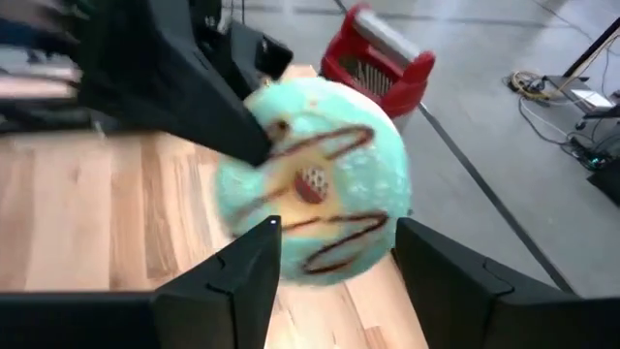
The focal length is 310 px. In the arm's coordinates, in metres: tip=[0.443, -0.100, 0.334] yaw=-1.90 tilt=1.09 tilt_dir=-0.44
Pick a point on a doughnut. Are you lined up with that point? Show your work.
Doughnut: at (330, 183)
Spot straight below the gripper: (334, 241)
Gap right in the image ≈ -0.005 m
Gap up in the image ≈ 0.015 m
Image right, in the arm's axes = (cos(yaw), sin(yaw)) = (cos(-1.90), sin(-1.90)) = (-0.323, -0.946)
Image up, in the arm's axes = (-sin(yaw), cos(yaw)) = (0.946, -0.323)
Move = gap right × image right + gap up × image up = -0.005 × (-0.323, -0.946) + 0.015 × (0.946, -0.323) = (0.016, 0.000) m
New position = tip + move = (0.443, -0.100) + (0.016, 0.000) = (0.459, -0.100) m
Length of the move = √(0.016² + 0.000²) = 0.016 m
Lined up (within 0.02 m)? 0.016 < 0.02, so yes
